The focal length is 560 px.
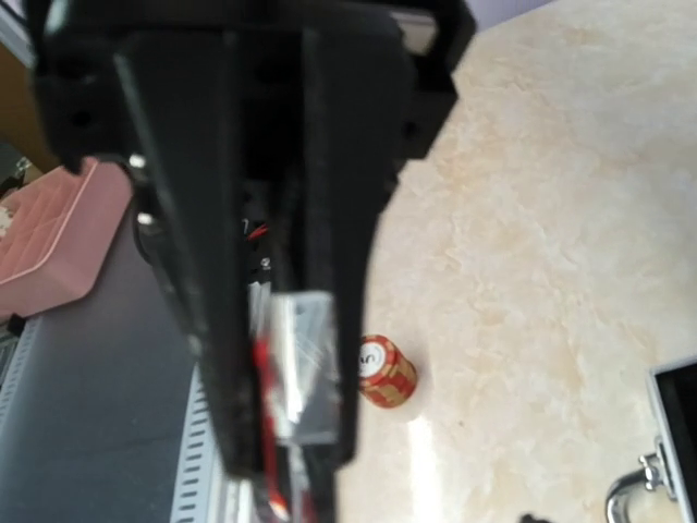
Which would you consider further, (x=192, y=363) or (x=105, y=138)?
(x=192, y=363)

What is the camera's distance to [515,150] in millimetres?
473

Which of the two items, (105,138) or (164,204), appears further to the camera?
(105,138)

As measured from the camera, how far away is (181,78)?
0.09 m

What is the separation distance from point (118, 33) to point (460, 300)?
13.79 inches

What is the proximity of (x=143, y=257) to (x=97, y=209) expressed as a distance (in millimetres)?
138

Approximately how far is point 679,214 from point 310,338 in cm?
36.8

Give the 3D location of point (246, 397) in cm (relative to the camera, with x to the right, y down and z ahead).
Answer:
(-1.6, 2.2, 8.8)

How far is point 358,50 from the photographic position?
10.1 cm

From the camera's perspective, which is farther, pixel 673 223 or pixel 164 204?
pixel 673 223

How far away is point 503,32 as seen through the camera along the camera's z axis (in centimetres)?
59.4

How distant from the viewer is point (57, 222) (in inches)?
30.49

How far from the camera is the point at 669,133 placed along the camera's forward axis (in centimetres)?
39.9

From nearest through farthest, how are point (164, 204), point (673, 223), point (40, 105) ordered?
point (164, 204) → point (40, 105) → point (673, 223)

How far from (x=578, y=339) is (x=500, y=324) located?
0.188 feet

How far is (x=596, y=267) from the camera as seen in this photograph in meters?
0.37

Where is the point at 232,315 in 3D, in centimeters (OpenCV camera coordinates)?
(-1.8, 0.9, 8.9)

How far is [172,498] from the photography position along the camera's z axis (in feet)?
1.41

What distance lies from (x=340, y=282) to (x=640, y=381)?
286 mm

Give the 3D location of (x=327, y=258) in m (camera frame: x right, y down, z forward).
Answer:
(-0.003, -0.001, 0.094)

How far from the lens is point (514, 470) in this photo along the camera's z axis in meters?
0.32

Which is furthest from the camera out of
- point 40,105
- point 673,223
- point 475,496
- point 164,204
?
point 673,223

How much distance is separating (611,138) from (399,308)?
0.23 meters
